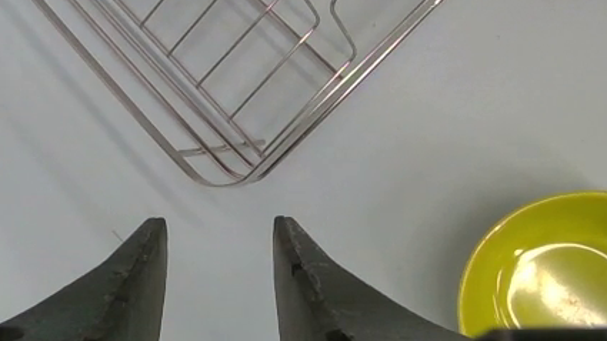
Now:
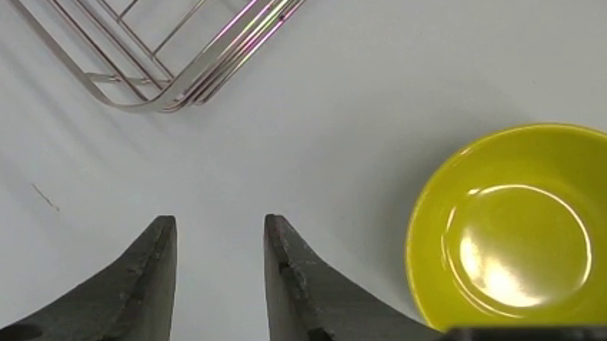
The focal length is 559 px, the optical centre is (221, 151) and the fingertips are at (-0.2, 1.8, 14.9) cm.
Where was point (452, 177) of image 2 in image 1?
[505, 235]
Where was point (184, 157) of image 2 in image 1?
[258, 212]
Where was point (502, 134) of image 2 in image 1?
[553, 201]
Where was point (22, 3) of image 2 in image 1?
[108, 69]
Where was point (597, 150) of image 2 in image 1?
out of view
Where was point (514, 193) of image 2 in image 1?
[566, 251]
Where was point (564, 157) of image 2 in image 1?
out of view
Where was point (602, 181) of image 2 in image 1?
out of view
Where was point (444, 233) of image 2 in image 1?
[496, 288]
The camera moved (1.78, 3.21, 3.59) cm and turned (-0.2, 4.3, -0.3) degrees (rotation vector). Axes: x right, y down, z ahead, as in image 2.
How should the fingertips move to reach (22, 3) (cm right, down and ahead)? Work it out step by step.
In image 1: (108, 69)
Lens distortion: small
Corrected for the turn = (108, 69) rotated by (0.2, -4.3, 0.3) degrees = (64, 65)
Disparity in y = 65 - 3 = 62 px
Pixels from centre = 65 - 151 = -86 px
Depth = (focal length × move down - pixels from centre × move ahead) / disparity = (559 × 3.21 - (-86) × 3.59) / 62 = (1794.39 - (-308.74)) / 62 = 2103.13 / 62 = 33.9 cm
Right of the camera = (x - centre x) × depth / focal length = (22 - 221) × 33.9 / 559 = -12.1 cm
Down from the camera = (y - centre y) × depth / focal length = (3 - 151) × 33.9 / 559 = -9.0 cm
Offset = (right, down, depth) - fingertips = (-12.1, -9.0, 33.9) - (-0.2, 1.8, 14.9) = (-11.9, -10.8, 19.0) cm
Between the fingers? no
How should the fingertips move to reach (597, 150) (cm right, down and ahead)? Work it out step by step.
In image 1: out of view, so can't triangulate
Estimated depth ≈ 23.0 cm
Right of the camera ≈ 15.8 cm
Down from the camera ≈ 0.0 cm
Offset = (right, down, depth) - fingertips = (15.8, 0.0, 23.0) - (-0.2, 1.8, 14.9) = (16.0, -1.8, 8.1) cm
Between the fingers? no
